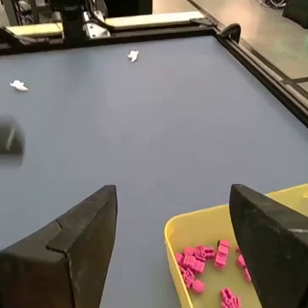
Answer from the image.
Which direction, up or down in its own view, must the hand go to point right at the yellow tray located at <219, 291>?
down
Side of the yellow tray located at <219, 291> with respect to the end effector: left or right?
right
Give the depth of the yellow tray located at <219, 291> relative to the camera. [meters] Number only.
0.283
